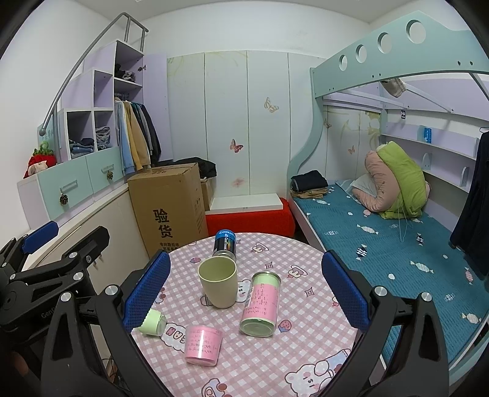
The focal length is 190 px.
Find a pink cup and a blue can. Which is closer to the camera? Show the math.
Pink cup: at (202, 340), depth ≈ 24.2 cm
Blue can: at (225, 244), depth ≈ 49.9 cm
Comparison: 24.2 < 49.9
Answer: pink cup
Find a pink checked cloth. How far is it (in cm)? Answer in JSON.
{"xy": [293, 351], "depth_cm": 25.3}
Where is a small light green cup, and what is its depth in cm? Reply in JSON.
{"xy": [153, 322], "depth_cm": 27.3}
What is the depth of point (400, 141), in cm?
132.3
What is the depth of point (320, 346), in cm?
25.2
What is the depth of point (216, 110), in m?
1.586
